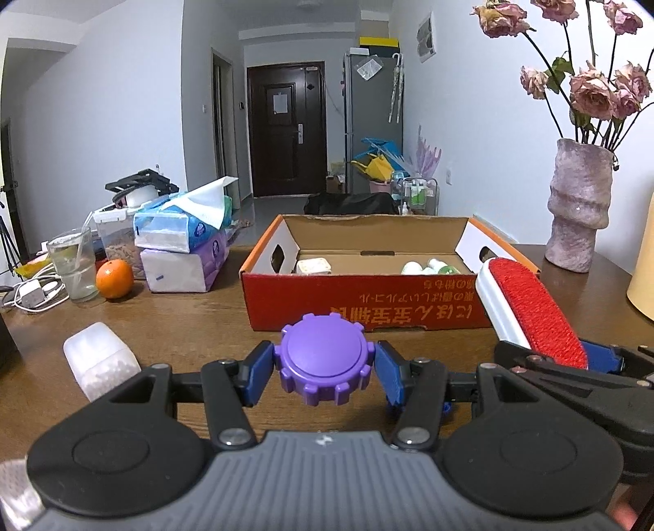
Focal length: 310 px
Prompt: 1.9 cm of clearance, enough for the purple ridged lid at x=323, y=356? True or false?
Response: False.

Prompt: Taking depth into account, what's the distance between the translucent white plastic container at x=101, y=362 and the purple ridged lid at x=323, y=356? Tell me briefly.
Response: Best guess: 21.9 cm.

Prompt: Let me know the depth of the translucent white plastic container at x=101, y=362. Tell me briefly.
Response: That's 21.4 cm.

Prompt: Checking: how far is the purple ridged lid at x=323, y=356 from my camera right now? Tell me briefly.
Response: About 14.2 cm.

